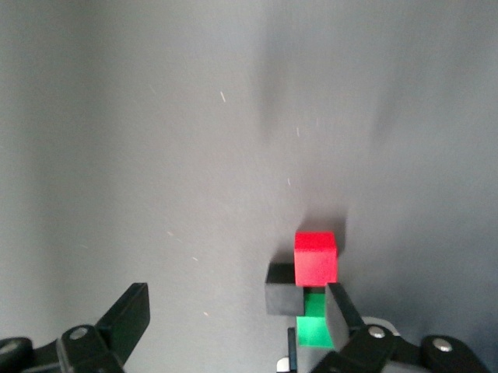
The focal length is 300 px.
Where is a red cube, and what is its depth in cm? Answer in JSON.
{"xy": [315, 258], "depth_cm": 23.7}
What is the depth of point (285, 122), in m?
0.250
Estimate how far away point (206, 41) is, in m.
0.241
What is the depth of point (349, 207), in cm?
26.3
